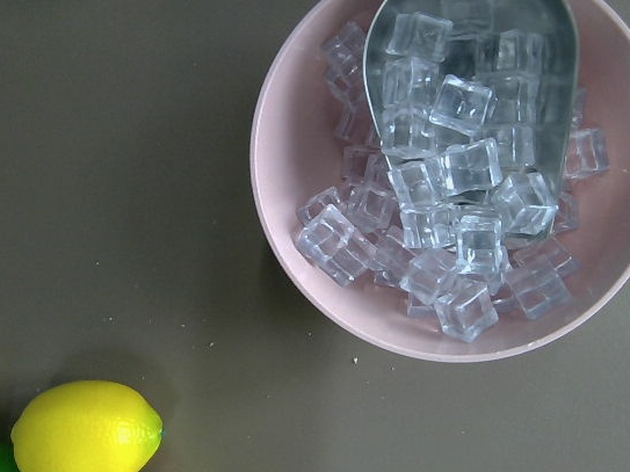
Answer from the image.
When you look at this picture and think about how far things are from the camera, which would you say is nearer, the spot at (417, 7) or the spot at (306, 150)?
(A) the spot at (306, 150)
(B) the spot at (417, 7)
(B) the spot at (417, 7)
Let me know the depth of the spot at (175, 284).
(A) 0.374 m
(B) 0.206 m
(A) 0.374 m
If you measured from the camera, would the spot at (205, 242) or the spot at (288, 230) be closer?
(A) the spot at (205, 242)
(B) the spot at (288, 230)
(B) the spot at (288, 230)
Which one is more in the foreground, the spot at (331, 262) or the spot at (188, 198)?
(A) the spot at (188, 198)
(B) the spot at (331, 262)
(B) the spot at (331, 262)
